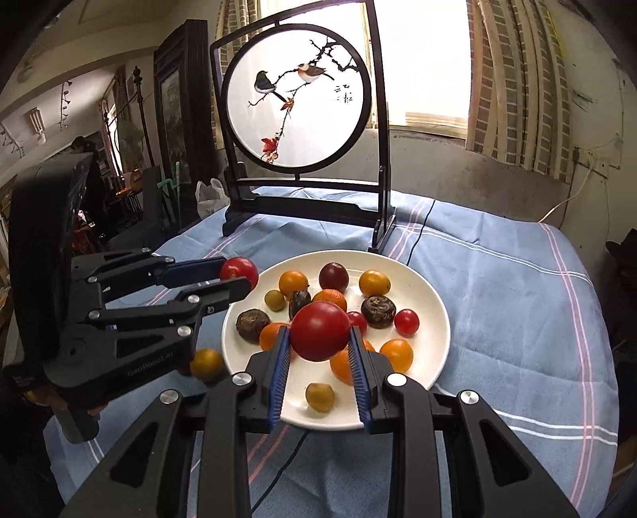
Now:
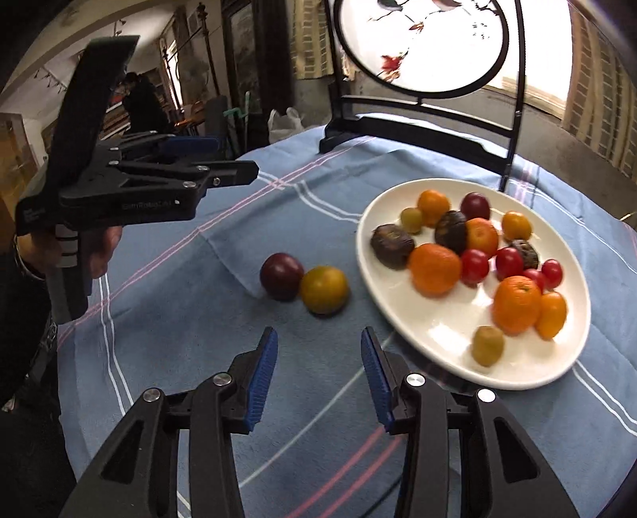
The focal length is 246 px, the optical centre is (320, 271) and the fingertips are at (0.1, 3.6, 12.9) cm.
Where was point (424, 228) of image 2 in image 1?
[288, 303]
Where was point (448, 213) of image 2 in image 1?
[295, 293]
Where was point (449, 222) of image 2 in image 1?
[293, 301]
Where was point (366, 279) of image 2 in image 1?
[225, 359]
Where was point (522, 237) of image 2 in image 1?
[378, 294]
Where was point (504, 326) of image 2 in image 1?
[342, 379]
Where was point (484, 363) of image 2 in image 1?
[322, 411]
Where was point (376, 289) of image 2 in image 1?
[231, 367]
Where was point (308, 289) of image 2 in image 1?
[193, 367]
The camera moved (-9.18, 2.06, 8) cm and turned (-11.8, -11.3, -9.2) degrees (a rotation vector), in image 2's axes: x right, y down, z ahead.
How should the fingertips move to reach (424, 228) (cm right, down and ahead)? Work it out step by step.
Same point in image 1: (288, 303)
Lens distortion: too large to triangulate
Depth ≈ 24.7 cm
Right of the camera ≈ 11.4 cm
Down from the camera ≈ -4.7 cm
From the fingertips = (right, down, depth) − fingertips = (11.4, -4.7, 24.7) − (0.1, 3.6, 12.9) = (11.3, -8.3, 11.8) cm
Between the fingers? no
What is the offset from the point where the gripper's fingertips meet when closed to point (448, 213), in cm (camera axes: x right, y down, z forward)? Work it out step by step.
Same point in image 1: (295, 293)
Lens distortion: too large to triangulate
Depth ≈ 20.0 cm
Right of the camera ≈ 11.8 cm
Down from the camera ≈ -5.3 cm
From the fingertips = (right, down, depth) − fingertips = (11.8, -5.3, 20.0) − (0.1, 3.6, 12.9) = (11.7, -8.9, 7.1) cm
Between the fingers? no
